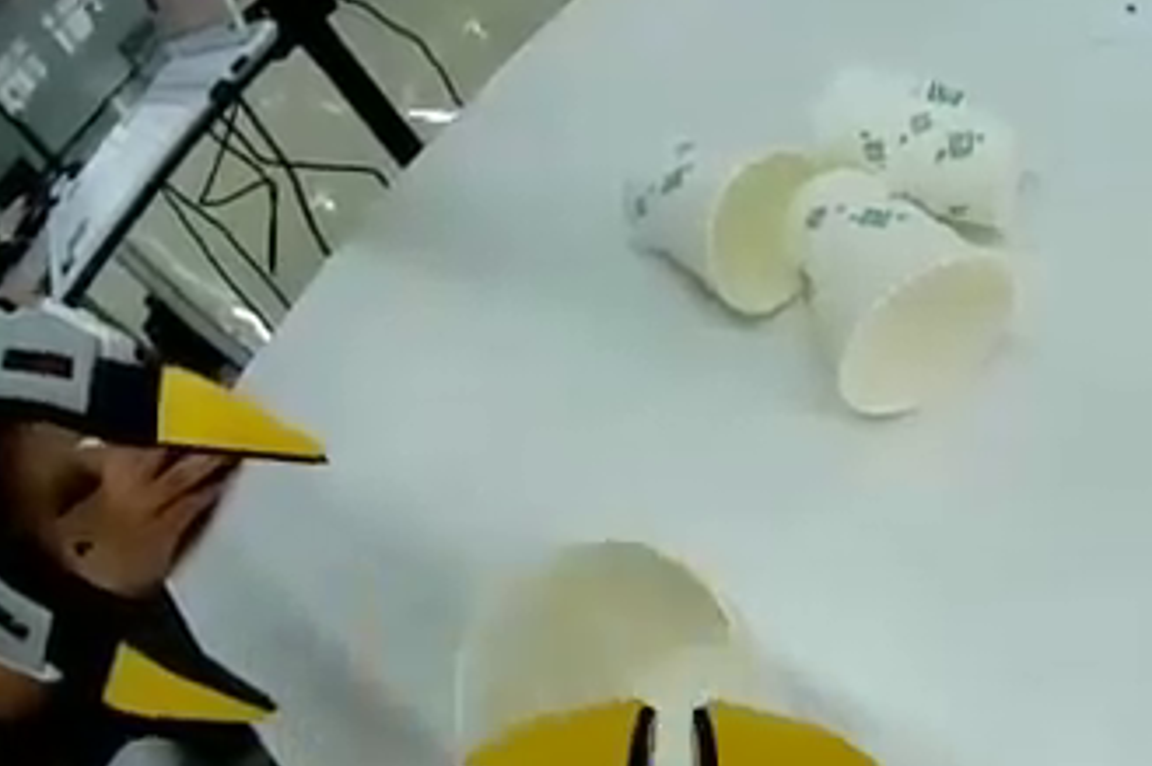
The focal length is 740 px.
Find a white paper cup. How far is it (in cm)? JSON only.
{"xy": [712, 211], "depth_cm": 30.0}
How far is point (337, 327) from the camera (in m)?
0.471
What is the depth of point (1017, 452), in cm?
25.5
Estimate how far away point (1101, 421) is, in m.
0.247
